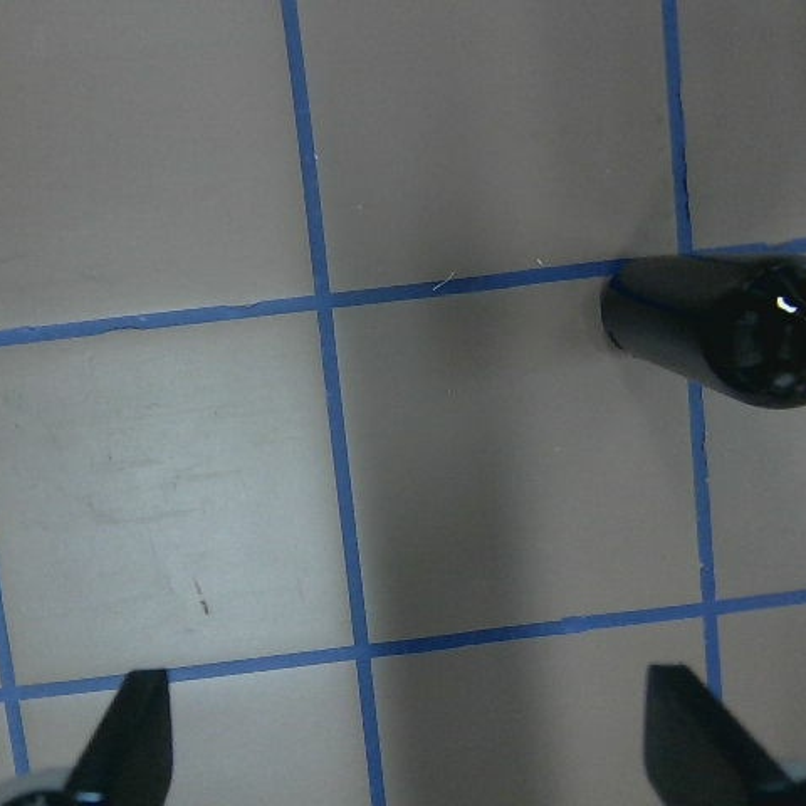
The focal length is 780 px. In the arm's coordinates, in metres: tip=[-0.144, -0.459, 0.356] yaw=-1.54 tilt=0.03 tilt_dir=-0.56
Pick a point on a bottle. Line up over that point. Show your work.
Bottle: at (722, 329)
Where the gripper would land: (352, 447)
Offset right in the picture ≈ 0.169 m
Offset up in the picture ≈ 0.075 m
Picture right, in the arm's axes = (cos(yaw), sin(yaw)) = (cos(-1.54), sin(-1.54)) = (0.031, -1.000)
Picture up, in the arm's axes = (-sin(yaw), cos(yaw)) = (1.000, 0.031)
Move = offset right × picture right + offset up × picture up = 0.169 × (0.031, -1.000) + 0.075 × (1.000, 0.031) = (0.080, -0.167) m
New position = tip + move = (-0.144, -0.459) + (0.080, -0.167) = (-0.064, -0.626) m
Distance to move = √(0.080² + (-0.167)²) = 0.185 m
Lined up already (within 0.02 m)? 0.185 ≥ 0.02, so no
